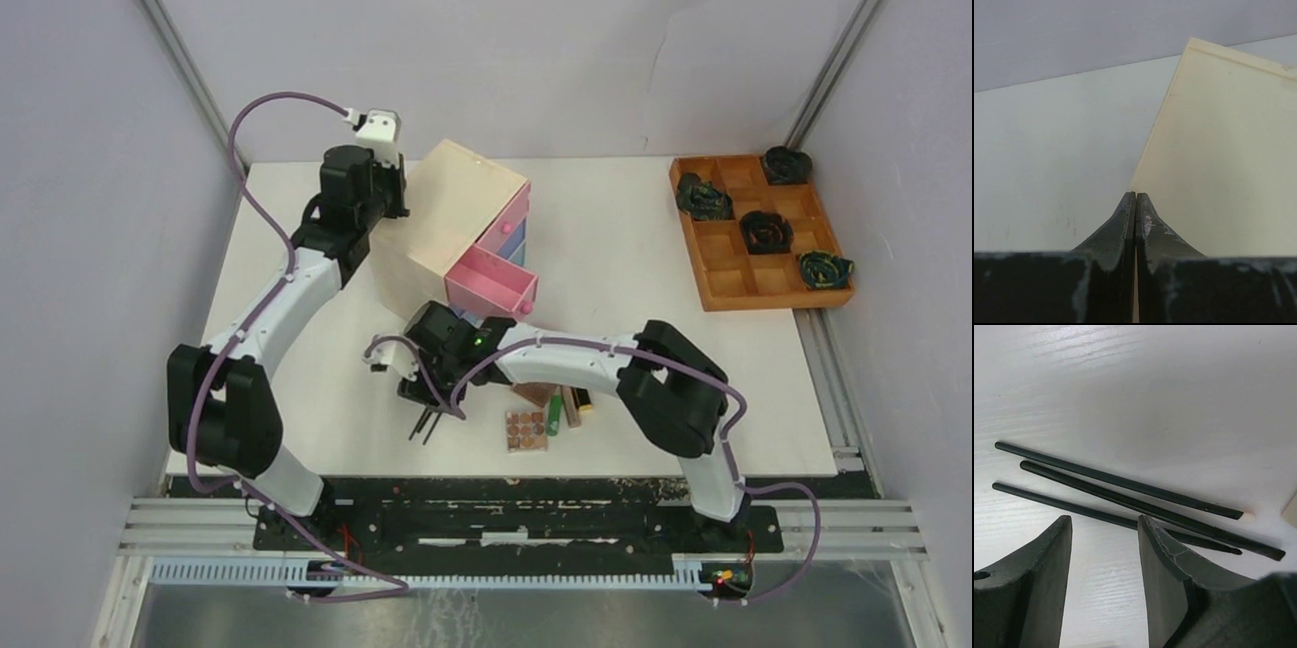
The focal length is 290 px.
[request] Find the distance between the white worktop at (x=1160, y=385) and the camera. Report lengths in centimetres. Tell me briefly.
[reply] Estimated at 16.5 cm.
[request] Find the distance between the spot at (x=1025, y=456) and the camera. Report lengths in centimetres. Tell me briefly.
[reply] Estimated at 16.8 cm.
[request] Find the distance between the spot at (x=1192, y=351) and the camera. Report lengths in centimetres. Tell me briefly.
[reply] Estimated at 16.2 cm.
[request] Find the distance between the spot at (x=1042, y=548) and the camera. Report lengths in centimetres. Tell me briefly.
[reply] Estimated at 9.5 cm.
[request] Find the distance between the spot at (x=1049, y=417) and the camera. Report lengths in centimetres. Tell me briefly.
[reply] Estimated at 16.4 cm.
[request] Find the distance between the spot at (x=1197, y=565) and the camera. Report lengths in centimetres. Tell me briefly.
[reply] Estimated at 8.5 cm.
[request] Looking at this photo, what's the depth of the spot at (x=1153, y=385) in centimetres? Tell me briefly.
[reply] Depth: 16.5 cm.
